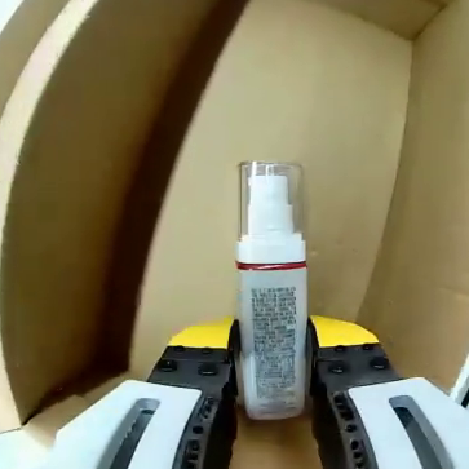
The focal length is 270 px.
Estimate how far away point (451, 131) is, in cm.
10.9
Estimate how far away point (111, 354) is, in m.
0.132
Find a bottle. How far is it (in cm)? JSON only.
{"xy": [271, 266], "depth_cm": 9.9}
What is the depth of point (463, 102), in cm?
10.1
